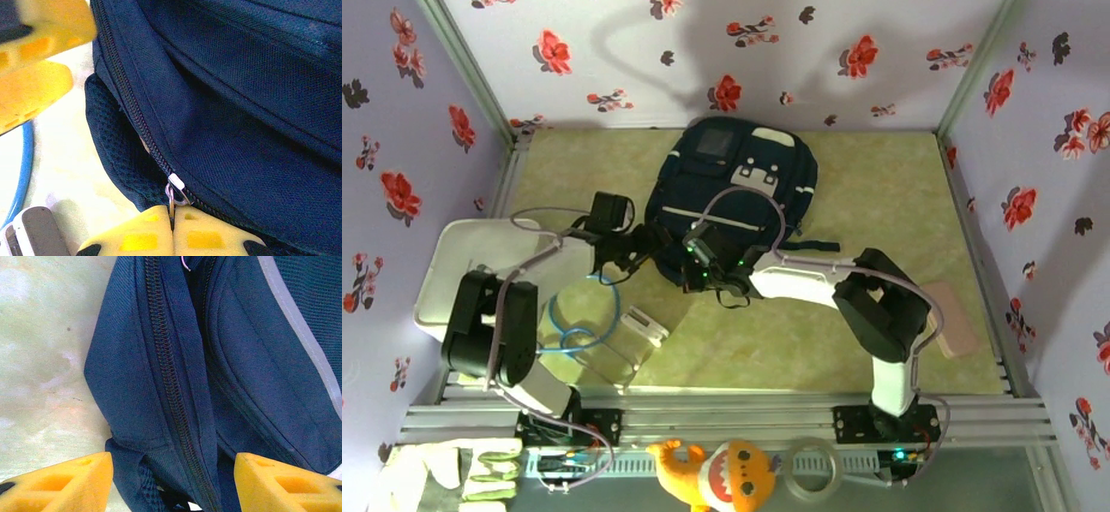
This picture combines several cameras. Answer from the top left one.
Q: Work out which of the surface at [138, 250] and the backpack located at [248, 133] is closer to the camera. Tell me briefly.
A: The surface at [138, 250], by the look of it.
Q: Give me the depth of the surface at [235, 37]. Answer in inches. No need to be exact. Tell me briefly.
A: About 4 inches.
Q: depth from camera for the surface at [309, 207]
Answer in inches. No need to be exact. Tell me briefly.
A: I'd say 3 inches.
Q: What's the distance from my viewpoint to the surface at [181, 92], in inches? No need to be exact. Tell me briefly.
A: Roughly 4 inches.
